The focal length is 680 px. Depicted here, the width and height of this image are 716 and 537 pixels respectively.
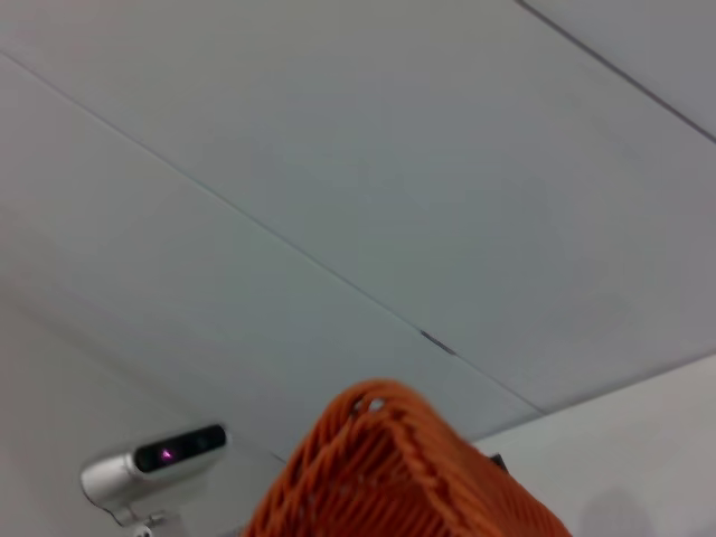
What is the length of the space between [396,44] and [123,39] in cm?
24.2

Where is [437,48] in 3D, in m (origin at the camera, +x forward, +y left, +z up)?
(0.481, -0.051, 0.157)

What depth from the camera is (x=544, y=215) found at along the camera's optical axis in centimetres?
53.3

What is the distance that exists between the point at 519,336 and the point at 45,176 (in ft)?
1.668

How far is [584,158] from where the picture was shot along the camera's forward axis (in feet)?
1.614

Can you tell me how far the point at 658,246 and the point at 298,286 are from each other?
340 millimetres

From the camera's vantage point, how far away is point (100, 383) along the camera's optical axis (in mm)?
870

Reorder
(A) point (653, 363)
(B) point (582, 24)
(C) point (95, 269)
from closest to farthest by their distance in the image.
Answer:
(B) point (582, 24), (A) point (653, 363), (C) point (95, 269)

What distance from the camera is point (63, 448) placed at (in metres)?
0.791

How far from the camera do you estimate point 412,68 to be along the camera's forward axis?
49.7 cm

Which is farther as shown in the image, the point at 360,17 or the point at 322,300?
the point at 322,300

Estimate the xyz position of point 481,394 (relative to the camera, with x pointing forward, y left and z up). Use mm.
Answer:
(693, -118, -127)

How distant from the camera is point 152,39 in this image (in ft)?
1.846

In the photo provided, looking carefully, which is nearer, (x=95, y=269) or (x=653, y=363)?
(x=653, y=363)

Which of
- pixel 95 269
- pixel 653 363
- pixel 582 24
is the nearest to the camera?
pixel 582 24

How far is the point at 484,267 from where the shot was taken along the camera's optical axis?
58.8 cm

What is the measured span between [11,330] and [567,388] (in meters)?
0.654

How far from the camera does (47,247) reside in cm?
78.7

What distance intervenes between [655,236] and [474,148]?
15.0 cm

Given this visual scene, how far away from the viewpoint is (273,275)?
2.268 feet

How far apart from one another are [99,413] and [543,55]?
0.673 metres

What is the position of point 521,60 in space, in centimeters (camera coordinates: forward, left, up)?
(46.5, -10.6, 14.3)

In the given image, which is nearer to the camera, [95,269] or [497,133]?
[497,133]
